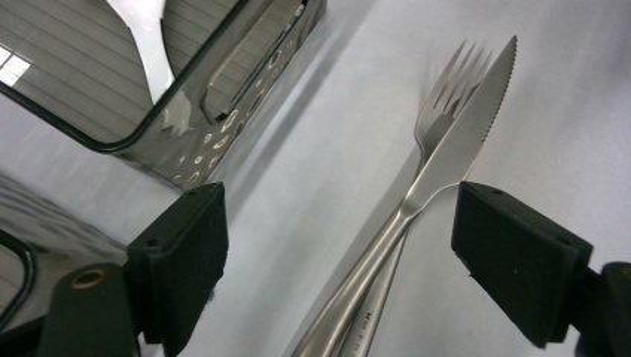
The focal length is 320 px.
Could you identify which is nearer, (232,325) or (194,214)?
(194,214)

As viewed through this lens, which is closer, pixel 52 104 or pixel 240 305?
pixel 240 305

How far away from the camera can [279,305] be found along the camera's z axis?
0.16m

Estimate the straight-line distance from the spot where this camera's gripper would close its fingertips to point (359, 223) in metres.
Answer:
0.06

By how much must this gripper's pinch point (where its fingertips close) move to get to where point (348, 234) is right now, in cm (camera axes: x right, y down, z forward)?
(0.8, 2.3, 5.8)

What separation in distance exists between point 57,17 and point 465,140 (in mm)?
251

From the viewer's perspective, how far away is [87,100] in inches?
7.17

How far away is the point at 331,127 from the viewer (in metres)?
0.19

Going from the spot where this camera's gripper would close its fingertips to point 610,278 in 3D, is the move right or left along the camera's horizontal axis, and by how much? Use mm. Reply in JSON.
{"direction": "right", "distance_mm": 44}

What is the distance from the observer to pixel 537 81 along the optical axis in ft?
0.66

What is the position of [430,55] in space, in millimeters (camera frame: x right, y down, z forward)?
(73, -77, 201)

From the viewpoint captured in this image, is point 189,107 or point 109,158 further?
point 109,158

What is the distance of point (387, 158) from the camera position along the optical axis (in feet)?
0.60

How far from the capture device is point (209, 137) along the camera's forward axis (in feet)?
0.48

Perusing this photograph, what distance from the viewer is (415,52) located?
0.660 feet

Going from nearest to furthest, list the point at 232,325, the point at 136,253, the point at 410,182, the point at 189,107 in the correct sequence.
the point at 136,253 < the point at 189,107 < the point at 232,325 < the point at 410,182

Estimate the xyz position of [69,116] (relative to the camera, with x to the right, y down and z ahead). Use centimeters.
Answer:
(-13.7, -3.4, 17.9)

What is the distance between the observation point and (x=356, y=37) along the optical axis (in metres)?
0.20

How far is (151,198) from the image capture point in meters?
0.17

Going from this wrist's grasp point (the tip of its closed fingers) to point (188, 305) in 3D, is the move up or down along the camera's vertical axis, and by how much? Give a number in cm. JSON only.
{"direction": "down", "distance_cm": 2.2}

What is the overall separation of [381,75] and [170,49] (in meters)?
0.13

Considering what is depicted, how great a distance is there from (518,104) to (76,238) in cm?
24.2

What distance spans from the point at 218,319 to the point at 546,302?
13.9 centimetres

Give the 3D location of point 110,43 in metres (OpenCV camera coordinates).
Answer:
(-0.122, -0.081, 0.192)

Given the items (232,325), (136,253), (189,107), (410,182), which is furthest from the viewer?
(410,182)

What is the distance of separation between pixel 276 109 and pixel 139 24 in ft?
0.29
